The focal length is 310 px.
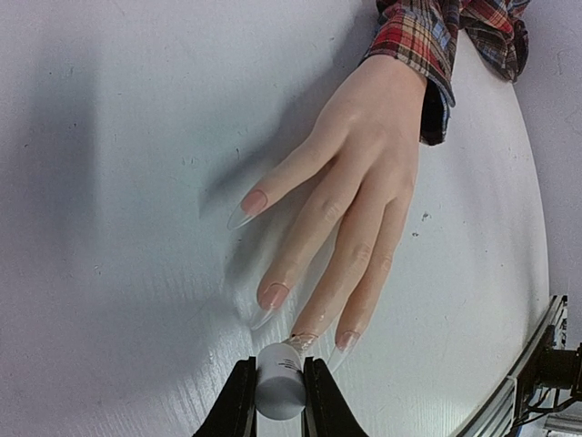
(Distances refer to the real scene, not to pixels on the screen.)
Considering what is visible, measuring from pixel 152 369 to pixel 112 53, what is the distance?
152 mm

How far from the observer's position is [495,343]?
276 mm

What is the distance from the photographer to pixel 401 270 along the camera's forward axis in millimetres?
201

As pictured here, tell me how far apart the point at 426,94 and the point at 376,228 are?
125mm

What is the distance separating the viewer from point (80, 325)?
10.5 cm

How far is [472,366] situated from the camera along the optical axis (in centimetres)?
24.5

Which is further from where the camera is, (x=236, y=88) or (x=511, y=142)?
(x=511, y=142)

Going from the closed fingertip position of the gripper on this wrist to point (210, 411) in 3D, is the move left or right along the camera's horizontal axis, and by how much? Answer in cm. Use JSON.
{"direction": "left", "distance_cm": 1.8}

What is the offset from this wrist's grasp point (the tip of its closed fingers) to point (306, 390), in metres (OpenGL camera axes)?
(0.006, 0.004, 0.020)

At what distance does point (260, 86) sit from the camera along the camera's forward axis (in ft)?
0.54

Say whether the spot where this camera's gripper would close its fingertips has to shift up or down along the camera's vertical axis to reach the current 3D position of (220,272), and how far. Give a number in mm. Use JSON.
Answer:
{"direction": "up", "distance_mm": 24}

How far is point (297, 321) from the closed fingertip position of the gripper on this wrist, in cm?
3.5

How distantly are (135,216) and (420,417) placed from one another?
0.25m

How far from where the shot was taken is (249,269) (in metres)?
0.15

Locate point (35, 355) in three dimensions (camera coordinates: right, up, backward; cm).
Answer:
(-10.4, -6.0, -9.2)

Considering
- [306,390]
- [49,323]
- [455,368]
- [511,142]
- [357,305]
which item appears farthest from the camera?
[511,142]

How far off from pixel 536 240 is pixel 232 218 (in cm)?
50.8

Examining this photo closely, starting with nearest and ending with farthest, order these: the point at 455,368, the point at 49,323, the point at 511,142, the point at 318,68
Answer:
the point at 49,323
the point at 318,68
the point at 455,368
the point at 511,142

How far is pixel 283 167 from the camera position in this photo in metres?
0.13

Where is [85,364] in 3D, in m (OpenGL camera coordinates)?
(-0.085, -0.064, -0.102)

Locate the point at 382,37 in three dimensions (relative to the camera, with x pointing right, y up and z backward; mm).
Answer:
(65, 115, -174)

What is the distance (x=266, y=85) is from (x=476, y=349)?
30.7 centimetres

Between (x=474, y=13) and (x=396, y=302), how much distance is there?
0.38m

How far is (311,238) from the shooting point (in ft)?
0.42

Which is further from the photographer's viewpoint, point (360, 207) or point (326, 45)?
point (326, 45)

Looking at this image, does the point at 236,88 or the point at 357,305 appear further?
the point at 236,88

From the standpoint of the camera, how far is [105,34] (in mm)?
124
